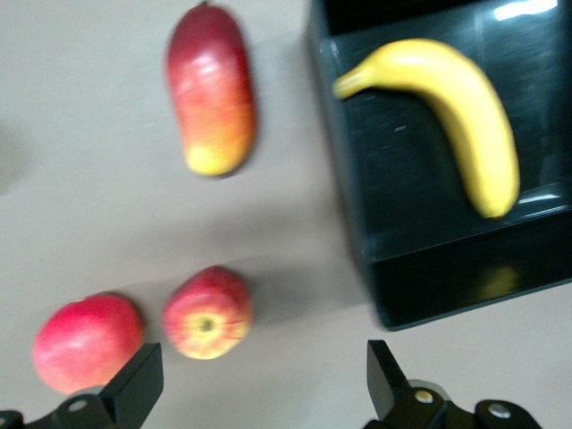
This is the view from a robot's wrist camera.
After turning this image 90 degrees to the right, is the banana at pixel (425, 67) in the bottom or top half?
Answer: Bottom.
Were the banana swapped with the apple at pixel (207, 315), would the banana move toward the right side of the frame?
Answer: No.
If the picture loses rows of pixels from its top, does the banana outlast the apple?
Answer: No.
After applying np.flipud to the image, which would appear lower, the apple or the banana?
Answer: The banana.
